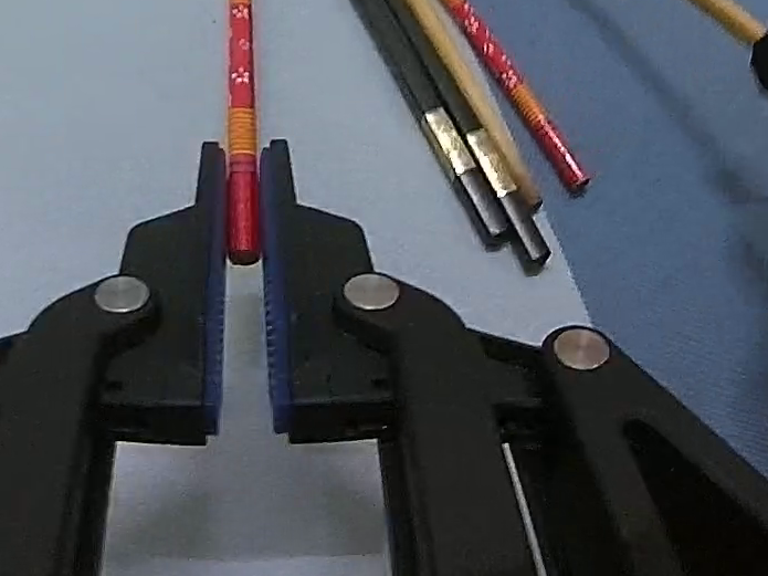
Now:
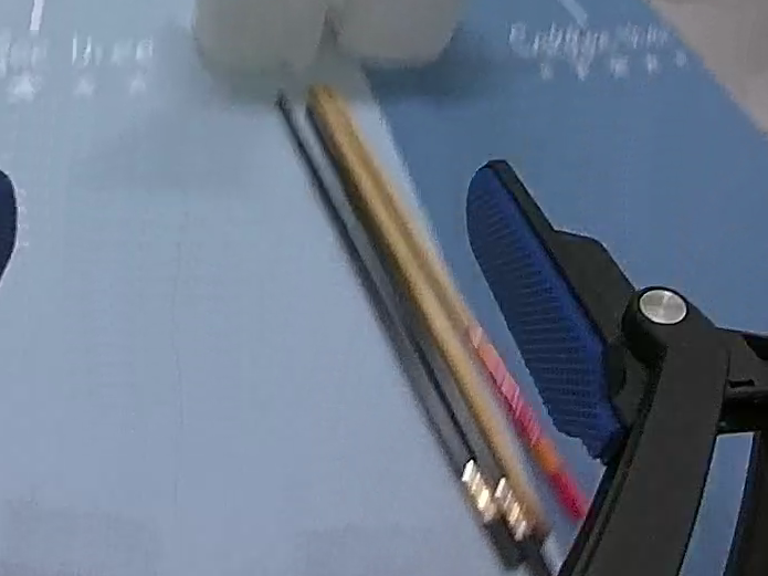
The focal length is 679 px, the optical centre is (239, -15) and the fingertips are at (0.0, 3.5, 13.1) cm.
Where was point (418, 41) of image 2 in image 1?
out of view
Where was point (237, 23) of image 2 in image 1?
out of view
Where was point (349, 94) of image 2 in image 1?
out of view
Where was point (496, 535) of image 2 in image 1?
[472, 192]
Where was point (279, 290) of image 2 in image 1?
out of view
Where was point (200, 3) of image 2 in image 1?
out of view
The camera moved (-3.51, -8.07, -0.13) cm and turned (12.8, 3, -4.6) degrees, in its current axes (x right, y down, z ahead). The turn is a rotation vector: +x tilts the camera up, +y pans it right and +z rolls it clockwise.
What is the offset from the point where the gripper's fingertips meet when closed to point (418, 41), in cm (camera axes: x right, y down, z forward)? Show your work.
Same point in image 1: out of view, so can't triangulate
Depth ≈ 35.3 cm
Right of the camera ≈ 9.5 cm
Down from the camera ≈ 3.0 cm
Offset = (right, down, depth) − fingertips = (9.5, 3.0, 35.3) − (0.0, 3.5, 13.1) = (9.5, -0.5, 22.2) cm
Would the fingertips close on that exact spot? no
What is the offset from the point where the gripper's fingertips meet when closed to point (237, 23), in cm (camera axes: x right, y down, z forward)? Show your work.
Same point in image 1: out of view, so can't triangulate
Depth ≈ 33.3 cm
Right of the camera = (x − centre x) × depth / focal length = (237 − 239) × 33.3 / 679 = -0.1 cm
Down from the camera = (y − centre y) × depth / focal length = (23 − (-15)) × 33.3 / 679 = 1.9 cm
Offset = (right, down, depth) − fingertips = (-0.1, 1.9, 33.3) − (0.0, 3.5, 13.1) = (-0.1, -1.6, 20.2) cm
Would the fingertips close on that exact spot? no
